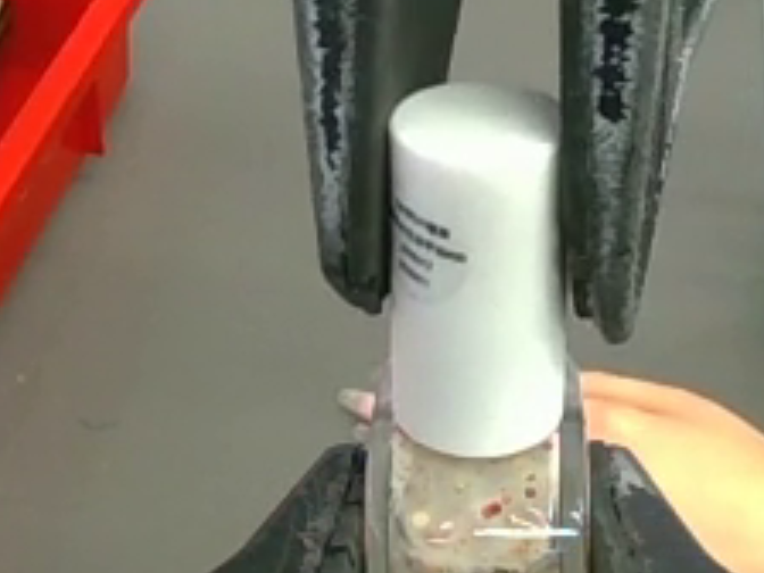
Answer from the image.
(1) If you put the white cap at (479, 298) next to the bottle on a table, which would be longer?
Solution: The bottle
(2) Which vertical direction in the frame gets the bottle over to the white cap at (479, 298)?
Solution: Up
